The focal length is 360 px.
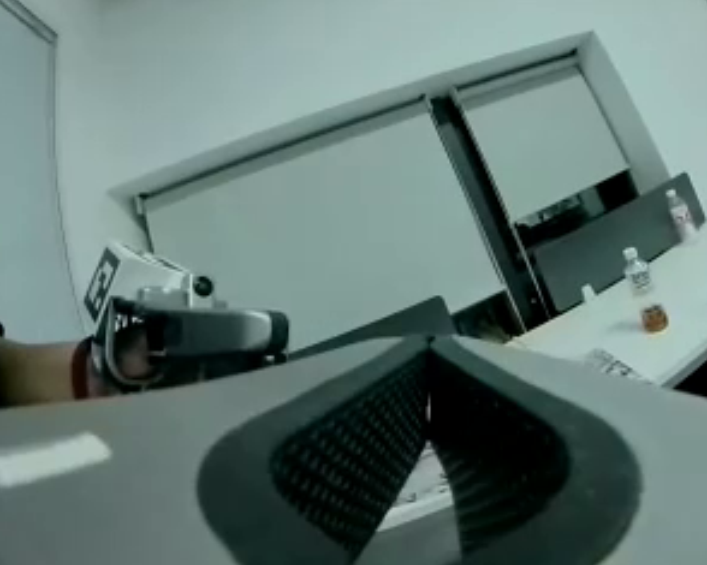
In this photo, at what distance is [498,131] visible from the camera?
1.357 meters

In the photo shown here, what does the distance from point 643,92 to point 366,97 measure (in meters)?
1.225

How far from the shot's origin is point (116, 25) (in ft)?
4.227

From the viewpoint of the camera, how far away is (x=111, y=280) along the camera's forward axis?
0.275m

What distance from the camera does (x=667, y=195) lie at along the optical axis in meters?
1.028

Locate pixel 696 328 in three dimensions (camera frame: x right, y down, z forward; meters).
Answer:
(0.748, 0.166, 0.632)

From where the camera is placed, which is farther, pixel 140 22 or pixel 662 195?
pixel 140 22

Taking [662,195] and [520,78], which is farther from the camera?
[520,78]

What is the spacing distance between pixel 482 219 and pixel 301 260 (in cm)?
74.0

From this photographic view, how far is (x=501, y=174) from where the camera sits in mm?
1371

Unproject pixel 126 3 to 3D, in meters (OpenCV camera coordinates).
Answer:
(-1.145, -1.164, 1.282)

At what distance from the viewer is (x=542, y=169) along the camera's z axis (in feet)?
4.447

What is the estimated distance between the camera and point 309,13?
120.9 cm

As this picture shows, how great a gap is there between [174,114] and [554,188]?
1584 millimetres

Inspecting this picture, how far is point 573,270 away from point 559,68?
3.234 ft

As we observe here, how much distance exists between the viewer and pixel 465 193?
134.5cm

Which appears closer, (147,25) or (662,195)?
(662,195)

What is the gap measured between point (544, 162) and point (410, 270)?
29.52 inches

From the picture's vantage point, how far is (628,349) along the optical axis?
0.743m

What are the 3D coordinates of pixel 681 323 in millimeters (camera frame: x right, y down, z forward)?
(757, 158, 684)

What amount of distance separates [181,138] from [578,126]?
5.528ft
